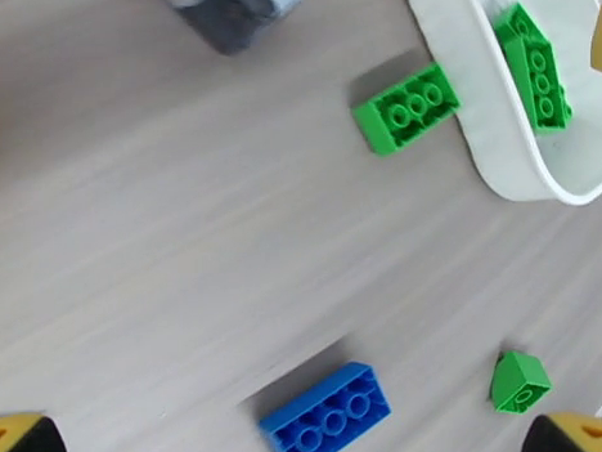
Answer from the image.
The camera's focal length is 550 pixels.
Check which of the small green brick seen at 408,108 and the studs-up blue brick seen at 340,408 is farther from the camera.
small green brick

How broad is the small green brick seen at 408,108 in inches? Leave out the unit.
1.3

